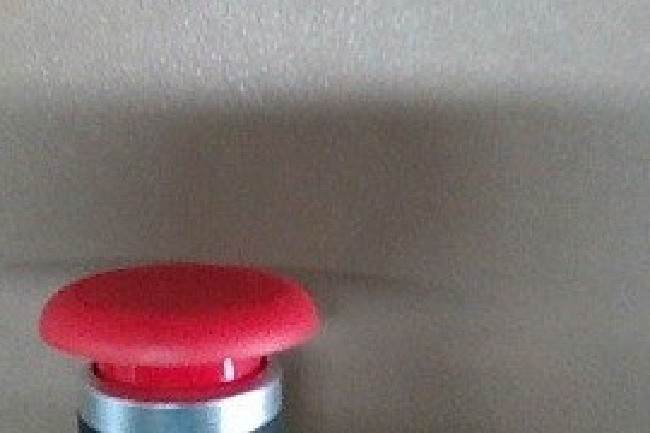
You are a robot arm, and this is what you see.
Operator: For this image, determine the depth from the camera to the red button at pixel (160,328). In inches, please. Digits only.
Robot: 5.0
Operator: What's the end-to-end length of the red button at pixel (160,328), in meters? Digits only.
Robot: 0.039
